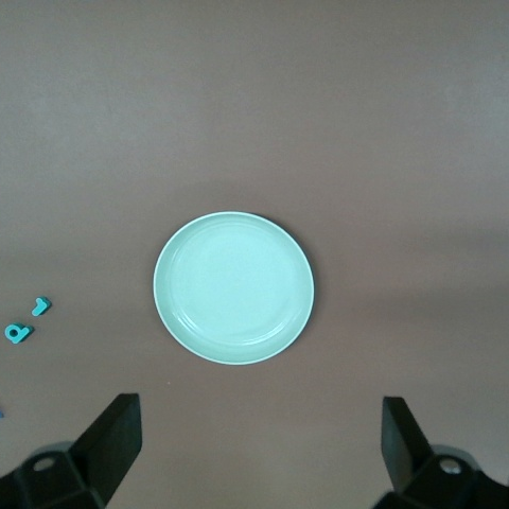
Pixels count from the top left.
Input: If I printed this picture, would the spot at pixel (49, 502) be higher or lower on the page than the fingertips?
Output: lower
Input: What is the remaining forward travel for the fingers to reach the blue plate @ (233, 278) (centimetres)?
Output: 36 centimetres
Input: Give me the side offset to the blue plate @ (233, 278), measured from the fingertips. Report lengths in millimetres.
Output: left: 60 millimetres
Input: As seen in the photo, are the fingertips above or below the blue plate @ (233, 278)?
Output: below
